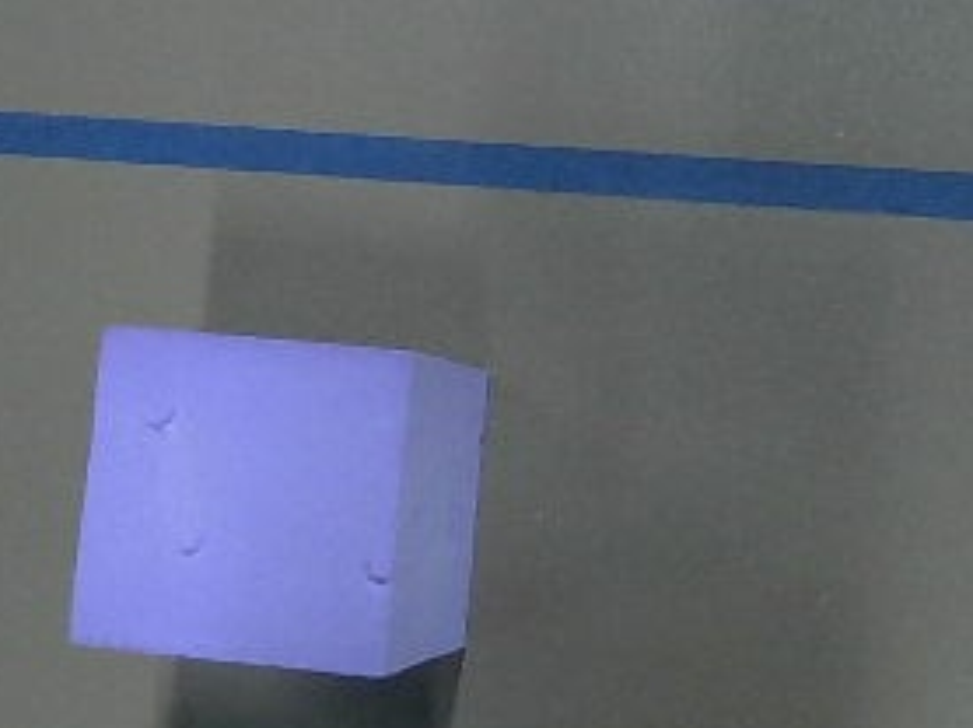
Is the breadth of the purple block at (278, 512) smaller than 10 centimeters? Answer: yes
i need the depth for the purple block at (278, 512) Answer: 299 millimeters
